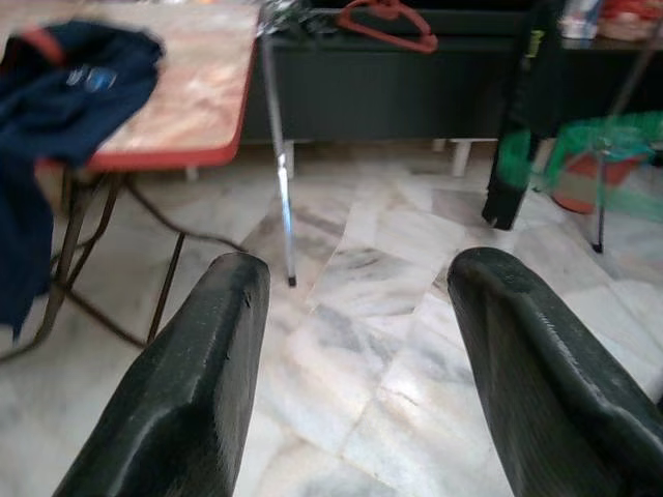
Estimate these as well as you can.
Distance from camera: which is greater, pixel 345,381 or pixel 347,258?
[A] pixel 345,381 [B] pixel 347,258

[B] pixel 347,258

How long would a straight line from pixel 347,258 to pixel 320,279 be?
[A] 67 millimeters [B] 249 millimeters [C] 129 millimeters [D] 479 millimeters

[C] 129 millimeters

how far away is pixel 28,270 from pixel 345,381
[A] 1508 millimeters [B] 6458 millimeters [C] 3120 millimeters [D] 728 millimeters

[D] 728 millimeters

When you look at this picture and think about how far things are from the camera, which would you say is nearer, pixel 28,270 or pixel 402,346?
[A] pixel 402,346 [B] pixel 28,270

[B] pixel 28,270

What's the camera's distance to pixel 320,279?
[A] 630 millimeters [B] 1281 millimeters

[B] 1281 millimeters

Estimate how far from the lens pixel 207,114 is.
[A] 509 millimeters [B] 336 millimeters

[A] 509 millimeters

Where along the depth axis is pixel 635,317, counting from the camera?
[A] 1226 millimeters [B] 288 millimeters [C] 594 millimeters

[A] 1226 millimeters

